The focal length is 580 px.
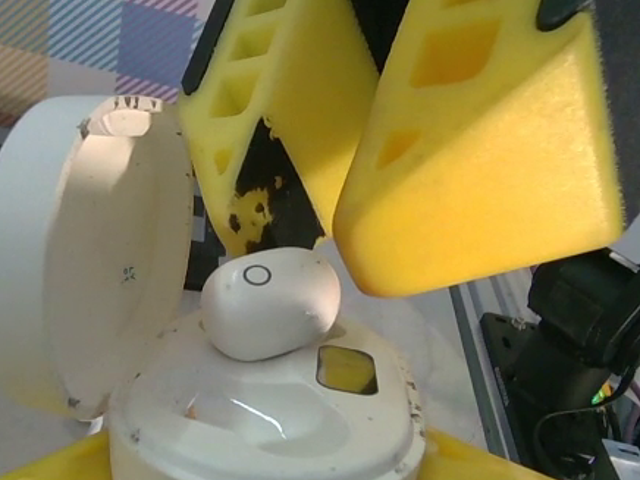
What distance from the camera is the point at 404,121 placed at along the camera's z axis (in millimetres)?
73

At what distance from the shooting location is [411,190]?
0.227 feet

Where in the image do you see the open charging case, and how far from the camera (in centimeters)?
(259, 442), 7.1 centimeters

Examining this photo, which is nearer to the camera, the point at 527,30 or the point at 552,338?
the point at 527,30

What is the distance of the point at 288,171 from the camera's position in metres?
0.097

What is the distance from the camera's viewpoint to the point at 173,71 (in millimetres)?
695

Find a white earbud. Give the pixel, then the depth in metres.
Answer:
(263, 306), 0.077 metres

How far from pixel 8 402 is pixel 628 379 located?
0.433m

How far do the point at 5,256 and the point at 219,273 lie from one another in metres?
0.035

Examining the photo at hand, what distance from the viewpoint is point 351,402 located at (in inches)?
3.02

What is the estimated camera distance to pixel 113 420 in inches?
2.83

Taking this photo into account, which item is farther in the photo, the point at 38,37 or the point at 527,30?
the point at 38,37

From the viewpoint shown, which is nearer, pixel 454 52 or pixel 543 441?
pixel 454 52

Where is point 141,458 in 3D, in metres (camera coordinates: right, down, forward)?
(-0.021, 0.026, 0.067)

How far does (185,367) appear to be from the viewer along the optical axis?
80 mm

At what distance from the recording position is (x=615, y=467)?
0.457 metres

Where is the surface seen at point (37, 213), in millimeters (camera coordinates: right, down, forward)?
(-44, -4, 85)

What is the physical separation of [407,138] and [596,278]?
15.07 inches

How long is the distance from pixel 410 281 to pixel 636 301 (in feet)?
1.224
